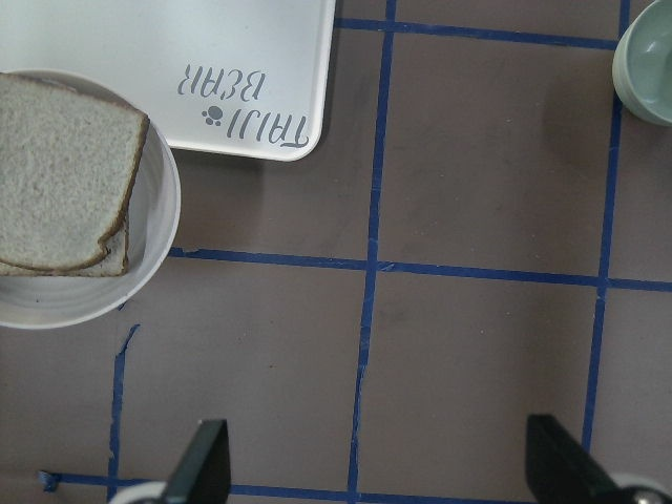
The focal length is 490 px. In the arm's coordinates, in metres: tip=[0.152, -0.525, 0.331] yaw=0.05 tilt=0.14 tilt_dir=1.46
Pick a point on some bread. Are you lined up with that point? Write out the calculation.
Bread: at (70, 146)
Going straight down, the gripper lands at: (344, 317)
Offset right in the image ≈ -0.195 m
Offset up in the image ≈ 0.142 m
Image right, in the arm's axes = (cos(yaw), sin(yaw)) = (cos(0.05), sin(0.05)) = (0.999, 0.050)
Image up, in the arm's axes = (-sin(yaw), cos(yaw)) = (-0.050, 0.999)
Move = offset right · image right + offset up · image up = -0.195 · (0.999, 0.050) + 0.142 · (-0.050, 0.999) = (-0.202, 0.132) m
Target = tip + move = (0.152, -0.525) + (-0.202, 0.132) = (-0.050, -0.393) m
Distance to move = √((-0.202)² + 0.132²) = 0.241 m
Lined up (within 0.02 m)? 0.241 ≥ 0.02, so no
